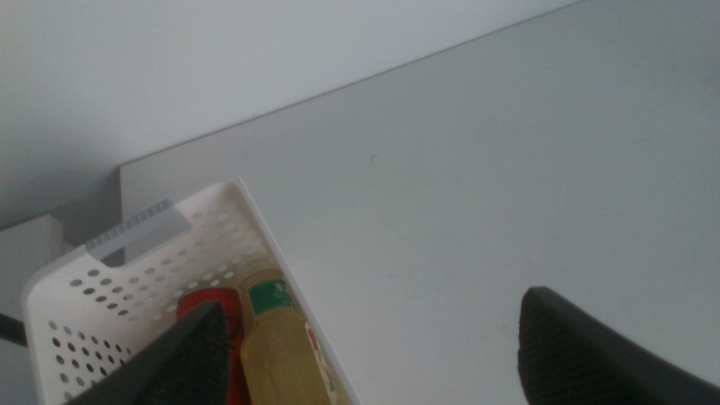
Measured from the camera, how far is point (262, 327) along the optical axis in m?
0.412

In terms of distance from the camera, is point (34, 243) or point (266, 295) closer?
point (266, 295)

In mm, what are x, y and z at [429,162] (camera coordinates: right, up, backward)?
(76, 43, -551)

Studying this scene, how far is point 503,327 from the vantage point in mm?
444

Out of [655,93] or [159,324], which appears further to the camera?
[655,93]

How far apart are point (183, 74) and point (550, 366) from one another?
0.520 m

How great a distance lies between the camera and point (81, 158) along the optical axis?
59.1 centimetres

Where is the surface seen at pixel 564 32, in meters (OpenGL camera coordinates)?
(0.245, 0.204, -0.612)

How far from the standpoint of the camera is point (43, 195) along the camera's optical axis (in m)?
0.621

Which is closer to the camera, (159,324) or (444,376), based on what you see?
(444,376)

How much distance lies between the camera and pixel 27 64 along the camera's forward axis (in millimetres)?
475

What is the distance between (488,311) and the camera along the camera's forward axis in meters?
0.454

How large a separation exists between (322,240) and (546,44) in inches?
13.95

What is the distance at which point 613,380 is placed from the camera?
0.262 ft

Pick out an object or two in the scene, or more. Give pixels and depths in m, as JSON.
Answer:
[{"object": "yellow bottle", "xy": [281, 354], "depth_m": 0.395}, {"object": "can", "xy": [234, 307], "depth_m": 0.445}]

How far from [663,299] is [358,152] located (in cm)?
32.6

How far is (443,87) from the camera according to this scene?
23.75 inches

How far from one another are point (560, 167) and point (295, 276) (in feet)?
0.947
